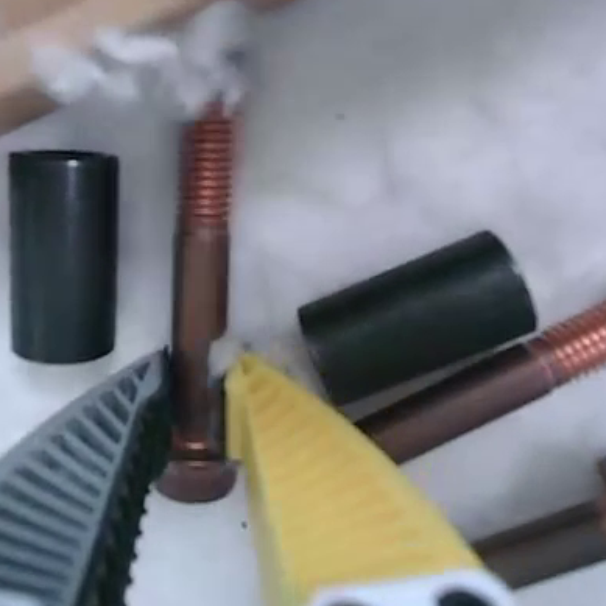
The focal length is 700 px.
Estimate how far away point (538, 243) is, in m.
0.124
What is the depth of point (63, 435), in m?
0.104
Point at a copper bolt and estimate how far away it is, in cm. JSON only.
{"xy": [204, 265], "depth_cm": 12.2}
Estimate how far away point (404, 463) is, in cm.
12.7
